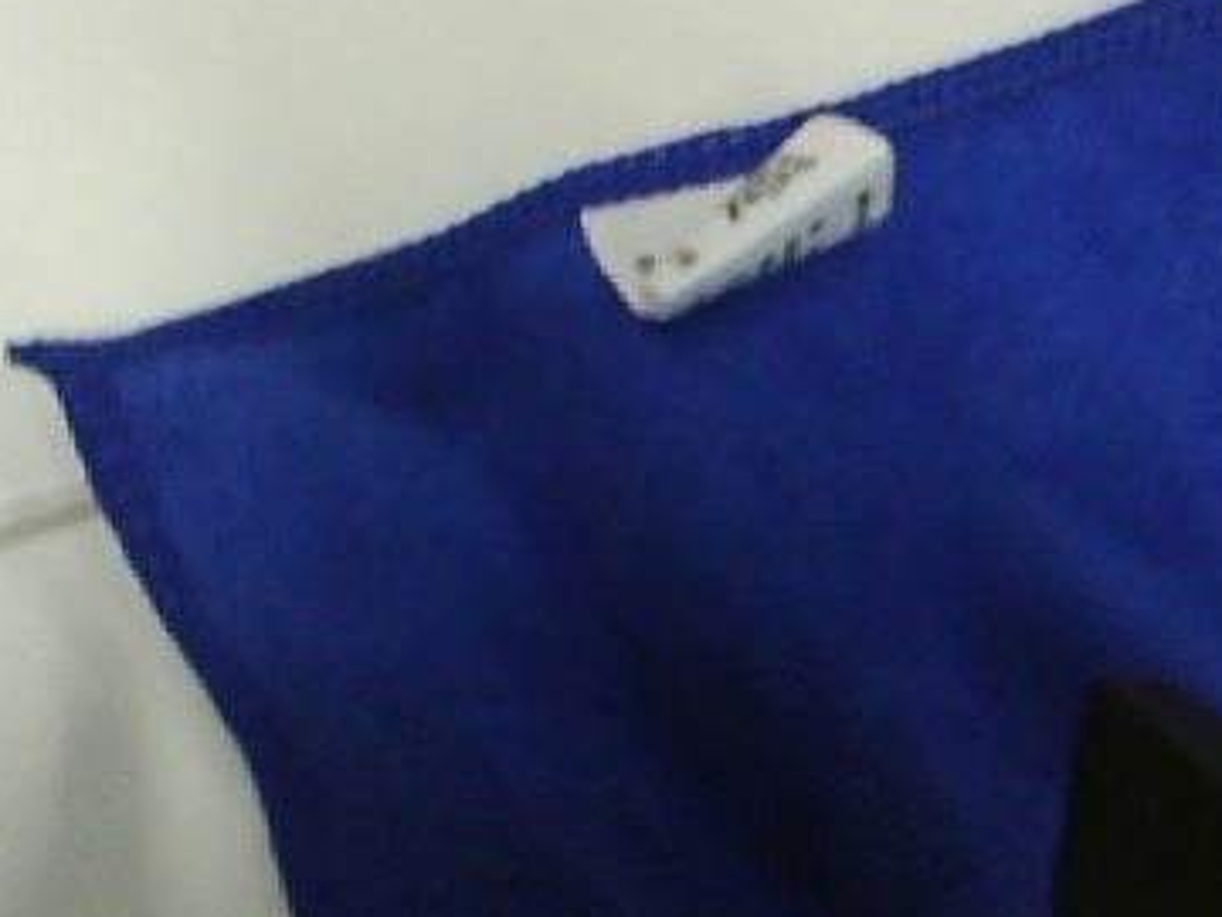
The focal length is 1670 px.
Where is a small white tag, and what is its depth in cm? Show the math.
Pixel: (738, 219)
Opposite edges: (604, 275), (893, 156)
Size in the image = √((893 − 604)² + (275 − 156)²) = 313 px
Real size ≈ 3.3 cm
Distance = focal length × real size ÷ size in the image = 1670 × 3.3 ÷ 313 = 17.6 cm
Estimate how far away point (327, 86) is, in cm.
19.8
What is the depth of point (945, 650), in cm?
16.4
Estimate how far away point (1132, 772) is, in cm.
11.0
